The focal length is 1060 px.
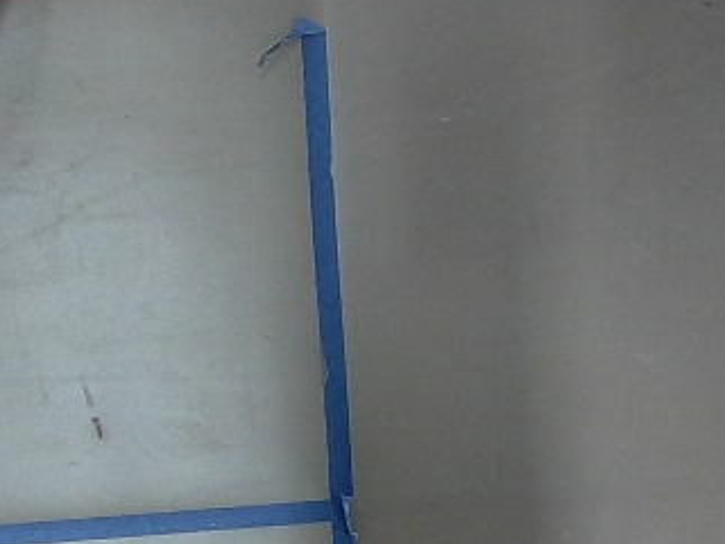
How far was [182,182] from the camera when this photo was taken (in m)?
0.430

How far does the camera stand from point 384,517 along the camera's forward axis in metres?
0.462

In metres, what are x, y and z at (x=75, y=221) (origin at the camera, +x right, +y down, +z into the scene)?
(-0.117, -0.021, 0.430)

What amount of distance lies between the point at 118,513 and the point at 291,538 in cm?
7.5

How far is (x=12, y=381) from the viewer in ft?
1.449

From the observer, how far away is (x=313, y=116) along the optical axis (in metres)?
0.427

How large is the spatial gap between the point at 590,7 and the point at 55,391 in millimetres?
270

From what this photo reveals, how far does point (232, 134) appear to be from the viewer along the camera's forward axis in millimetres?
427

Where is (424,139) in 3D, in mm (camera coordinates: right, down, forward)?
(25, -54, 432)

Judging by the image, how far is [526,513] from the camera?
1.527ft

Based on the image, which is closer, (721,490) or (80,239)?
(80,239)

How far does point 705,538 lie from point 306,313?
204 mm

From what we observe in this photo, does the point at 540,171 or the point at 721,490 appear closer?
the point at 540,171

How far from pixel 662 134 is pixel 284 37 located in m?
0.159

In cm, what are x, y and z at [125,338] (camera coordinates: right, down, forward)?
(-9.9, 2.8, 44.1)

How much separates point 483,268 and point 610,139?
0.074 metres

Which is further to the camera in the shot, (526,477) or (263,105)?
(526,477)

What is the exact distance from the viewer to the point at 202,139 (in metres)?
0.427

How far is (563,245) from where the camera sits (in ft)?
1.454

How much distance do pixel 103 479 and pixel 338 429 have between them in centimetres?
10.3

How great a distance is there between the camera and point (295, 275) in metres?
0.440
